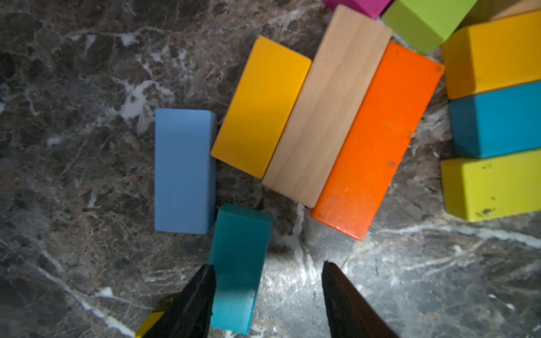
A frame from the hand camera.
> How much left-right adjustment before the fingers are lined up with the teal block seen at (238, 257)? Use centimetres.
Approximately 1.4 centimetres to the left.
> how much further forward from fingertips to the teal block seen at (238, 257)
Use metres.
Looks like 0.006 metres.
